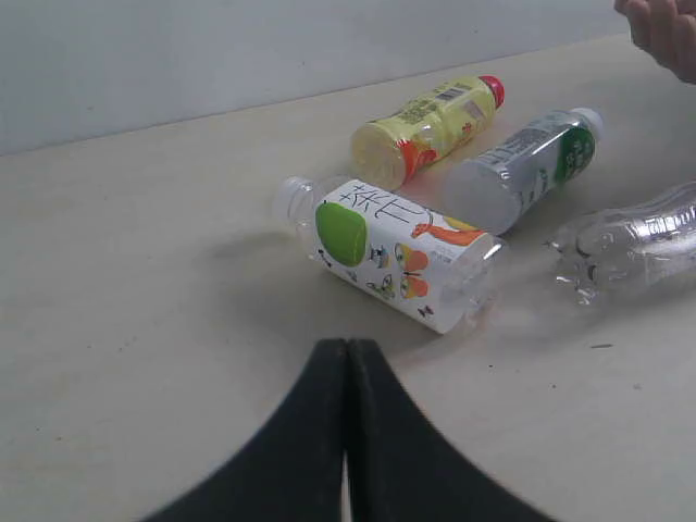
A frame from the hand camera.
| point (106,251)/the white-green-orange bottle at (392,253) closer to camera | the white-green-orange bottle at (392,253) |
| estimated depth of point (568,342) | 33.6 centimetres |
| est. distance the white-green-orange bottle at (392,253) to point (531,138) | 17.4 centimetres |
